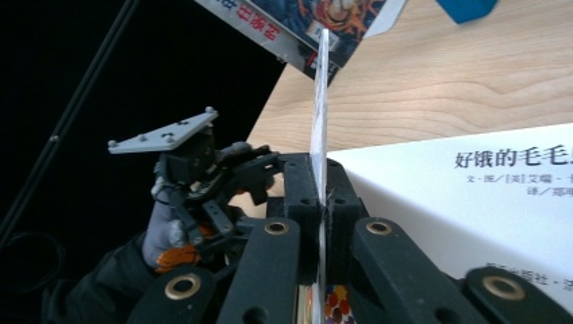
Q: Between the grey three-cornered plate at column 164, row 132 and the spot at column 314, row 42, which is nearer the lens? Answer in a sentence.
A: The nearer to the camera, of the spot at column 314, row 42 and the grey three-cornered plate at column 164, row 132, is the grey three-cornered plate at column 164, row 132.
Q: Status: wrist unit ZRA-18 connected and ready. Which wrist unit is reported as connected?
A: ZRA-18
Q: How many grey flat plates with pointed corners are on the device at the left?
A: One
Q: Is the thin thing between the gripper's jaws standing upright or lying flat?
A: It is standing upright.
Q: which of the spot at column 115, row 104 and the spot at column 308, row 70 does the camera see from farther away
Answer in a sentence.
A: Between the spot at column 115, row 104 and the spot at column 308, row 70, the more distant from the lens is the spot at column 115, row 104.
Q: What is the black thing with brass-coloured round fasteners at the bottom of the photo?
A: A gripper's jaws
